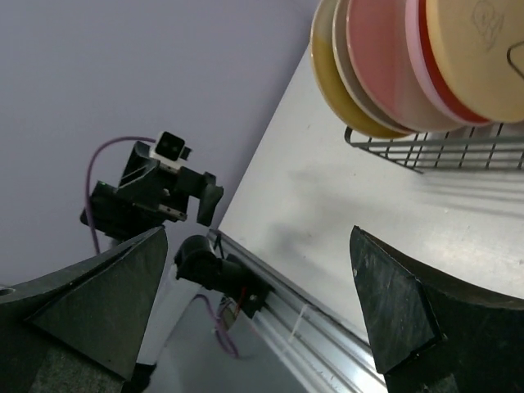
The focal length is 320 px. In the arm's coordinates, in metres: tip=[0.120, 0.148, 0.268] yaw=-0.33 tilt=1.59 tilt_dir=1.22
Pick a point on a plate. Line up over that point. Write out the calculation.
Plate: pixel (337, 97)
Spot straight below the gripper: (521, 343)
Offset right in the image ≈ -0.013 m
Offset up in the image ≈ 0.240 m
Image right, in the arm's axes = (cos(yaw), sin(yaw)) = (cos(-0.33), sin(-0.33)) = (0.946, -0.324)
Image up, in the arm's axes = (-sin(yaw), cos(yaw)) = (0.324, 0.946)
Move = offset right × image right + offset up × image up = -0.013 × (0.946, -0.324) + 0.240 × (0.324, 0.946) = (0.065, 0.231) m
Goal = tip + move = (0.120, 0.148) + (0.065, 0.231) = (0.185, 0.379) m
Length of the move = √(0.065² + 0.231²) = 0.240 m
Lined up before the move (within 0.02 m)? 0.240 ≥ 0.02, so no
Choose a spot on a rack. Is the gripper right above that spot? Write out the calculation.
Rack: pixel (406, 151)
Spot straight below the gripper: (521, 343)
Offset right in the image ≈ -0.020 m
Offset up in the image ≈ 0.248 m
Image right, in the arm's axes = (cos(yaw), sin(yaw)) = (cos(-0.33), sin(-0.33)) = (0.946, -0.324)
Image up, in the arm's axes = (-sin(yaw), cos(yaw)) = (0.324, 0.946)
Move = offset right × image right + offset up × image up = -0.020 × (0.946, -0.324) + 0.248 × (0.324, 0.946) = (0.061, 0.241) m
Goal = tip + move = (0.120, 0.148) + (0.061, 0.241) = (0.181, 0.389) m
Length of the move = √(0.061² + 0.241²) = 0.249 m
Lined up (within 0.02 m)? 0.249 ≥ 0.02, so no
